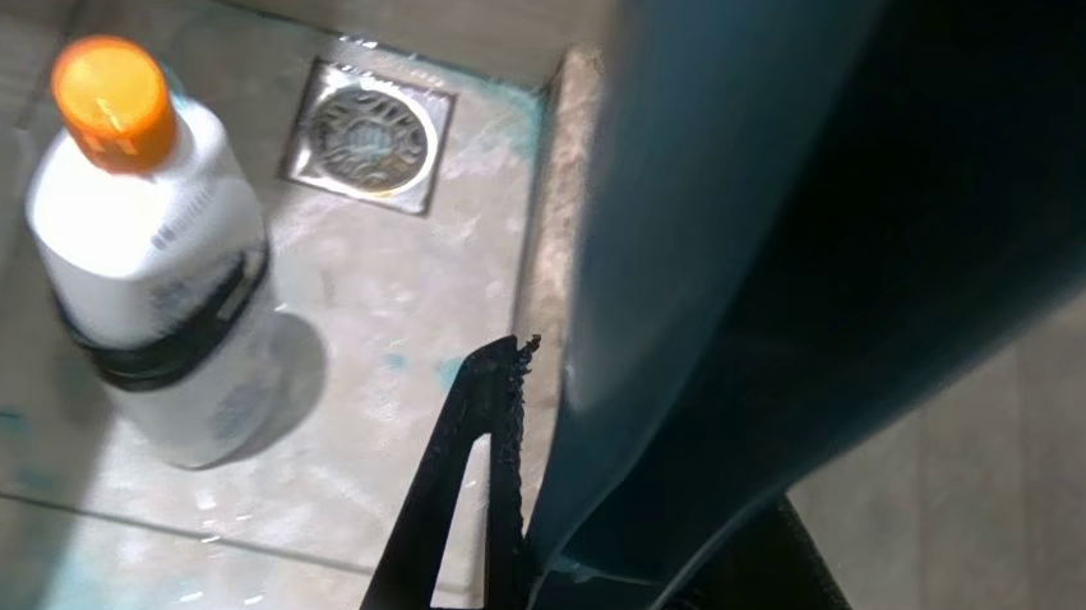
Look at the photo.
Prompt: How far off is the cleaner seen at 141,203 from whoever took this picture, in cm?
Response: 28.0 cm

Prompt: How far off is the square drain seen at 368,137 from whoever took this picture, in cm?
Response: 58.4 cm

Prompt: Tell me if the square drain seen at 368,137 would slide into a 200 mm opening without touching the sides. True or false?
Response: True

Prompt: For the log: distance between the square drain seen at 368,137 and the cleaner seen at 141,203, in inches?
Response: 13.0 in

